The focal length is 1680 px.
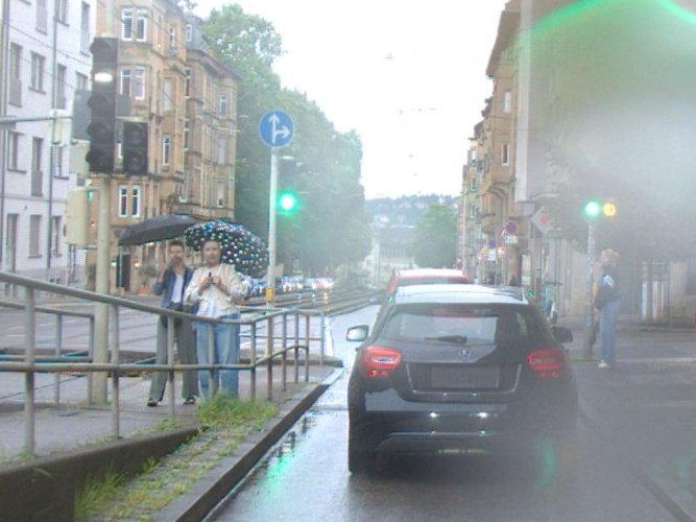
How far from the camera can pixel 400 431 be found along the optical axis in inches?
484

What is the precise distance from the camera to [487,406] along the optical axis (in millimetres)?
12145

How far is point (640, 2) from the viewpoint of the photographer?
52151mm

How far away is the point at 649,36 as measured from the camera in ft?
171

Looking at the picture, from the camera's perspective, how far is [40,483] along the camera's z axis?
8.39m

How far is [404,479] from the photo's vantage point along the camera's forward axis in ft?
41.3

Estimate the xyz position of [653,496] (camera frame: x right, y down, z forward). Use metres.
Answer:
(2.17, 1.59, 11.80)

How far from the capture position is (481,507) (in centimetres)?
1139

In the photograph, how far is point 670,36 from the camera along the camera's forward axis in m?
52.0

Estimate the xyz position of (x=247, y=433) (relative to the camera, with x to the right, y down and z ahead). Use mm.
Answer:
(-839, 1385, 14298)

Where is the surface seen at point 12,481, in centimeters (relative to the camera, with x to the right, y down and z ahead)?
(-154, 97, 789)

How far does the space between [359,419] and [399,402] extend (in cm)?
32

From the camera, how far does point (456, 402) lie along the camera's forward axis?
12317 millimetres
